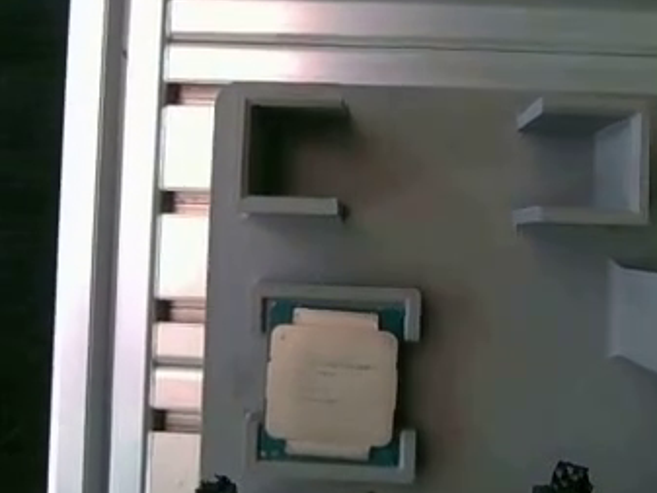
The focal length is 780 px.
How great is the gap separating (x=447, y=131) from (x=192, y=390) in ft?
0.43

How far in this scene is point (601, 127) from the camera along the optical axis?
0.25 metres

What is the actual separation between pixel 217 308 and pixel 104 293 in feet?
0.15

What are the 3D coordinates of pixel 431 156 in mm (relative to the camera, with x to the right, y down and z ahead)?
(37, -32, 272)

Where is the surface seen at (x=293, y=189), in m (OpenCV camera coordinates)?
(-0.012, -0.020, 0.275)

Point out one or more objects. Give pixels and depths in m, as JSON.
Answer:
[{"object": "shared grey fixture", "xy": [496, 310], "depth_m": 0.272}]

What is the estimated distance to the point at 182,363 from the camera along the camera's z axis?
11.29 inches

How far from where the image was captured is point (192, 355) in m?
0.28

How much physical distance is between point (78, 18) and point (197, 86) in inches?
2.00

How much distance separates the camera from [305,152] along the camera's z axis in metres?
0.28

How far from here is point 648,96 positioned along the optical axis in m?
0.27

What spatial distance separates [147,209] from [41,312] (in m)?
0.94

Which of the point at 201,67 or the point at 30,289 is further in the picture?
the point at 30,289

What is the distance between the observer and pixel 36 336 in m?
1.15

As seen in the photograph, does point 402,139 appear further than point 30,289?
No

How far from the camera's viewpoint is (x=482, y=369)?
0.896ft

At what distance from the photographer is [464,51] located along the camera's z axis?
0.28 meters
